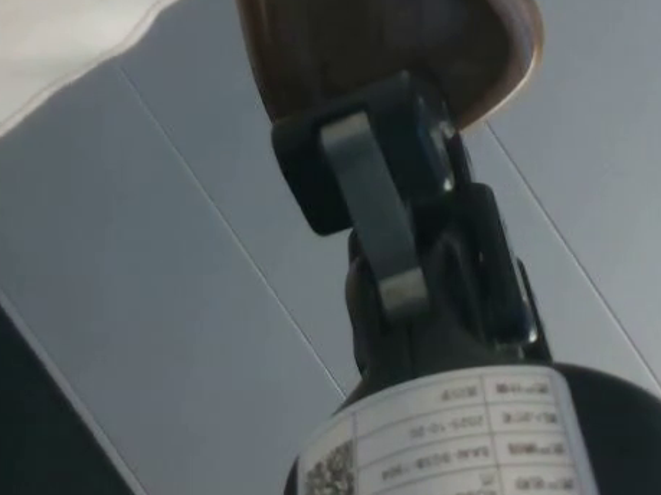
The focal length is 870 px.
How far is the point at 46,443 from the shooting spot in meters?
1.512

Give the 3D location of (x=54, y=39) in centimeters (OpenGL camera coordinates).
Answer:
(-16.6, 12.5, -52.4)

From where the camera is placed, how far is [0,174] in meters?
1.340

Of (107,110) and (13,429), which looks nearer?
(107,110)

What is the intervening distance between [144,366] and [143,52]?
0.512 meters

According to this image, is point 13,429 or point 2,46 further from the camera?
point 13,429

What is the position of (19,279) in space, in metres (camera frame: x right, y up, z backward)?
(-0.506, -0.053, -1.416)

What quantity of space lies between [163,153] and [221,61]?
0.168 metres

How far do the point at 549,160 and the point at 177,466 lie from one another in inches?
30.87

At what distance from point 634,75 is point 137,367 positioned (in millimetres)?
859

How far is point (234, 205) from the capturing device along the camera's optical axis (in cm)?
124.3

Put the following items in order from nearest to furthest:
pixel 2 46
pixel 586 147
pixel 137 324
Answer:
pixel 2 46
pixel 586 147
pixel 137 324

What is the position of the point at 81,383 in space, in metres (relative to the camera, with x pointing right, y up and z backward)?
(-0.419, -0.229, -1.465)

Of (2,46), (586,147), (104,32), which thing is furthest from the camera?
(586,147)

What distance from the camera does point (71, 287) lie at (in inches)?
54.72

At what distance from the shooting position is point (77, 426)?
148.4cm

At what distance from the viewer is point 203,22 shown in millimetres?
1139

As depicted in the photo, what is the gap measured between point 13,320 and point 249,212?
49.0 cm

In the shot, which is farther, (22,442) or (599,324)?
(22,442)

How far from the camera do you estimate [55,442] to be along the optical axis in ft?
4.944

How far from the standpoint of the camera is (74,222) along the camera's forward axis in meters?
1.336

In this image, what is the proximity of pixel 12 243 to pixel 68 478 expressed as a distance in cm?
43.5

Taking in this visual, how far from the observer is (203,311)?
133.2 centimetres
